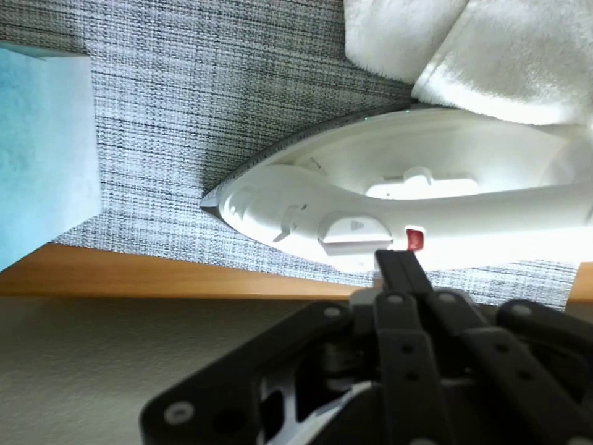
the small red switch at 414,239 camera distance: 203mm.
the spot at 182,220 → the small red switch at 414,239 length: 191mm.
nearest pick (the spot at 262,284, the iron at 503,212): The iron at 503,212.
